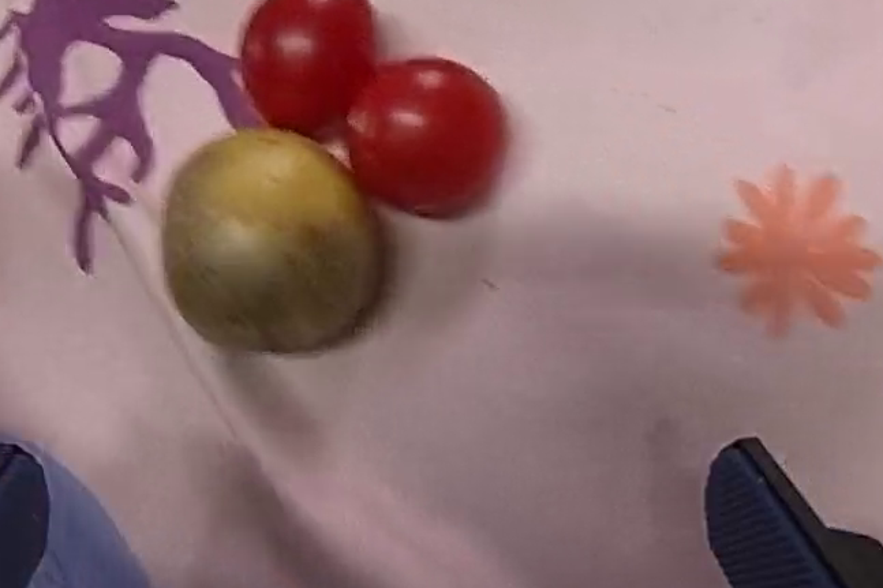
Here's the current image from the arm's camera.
Pushing it toward the image centre, which direction does the brown fruit located at (272,239) go: right or left? Right.
If you guide a person sharing the camera's view toward the brown fruit located at (272,239) by clock directions, with 12 straight ahead, is it closer to 9 o'clock or 3 o'clock? 9 o'clock.
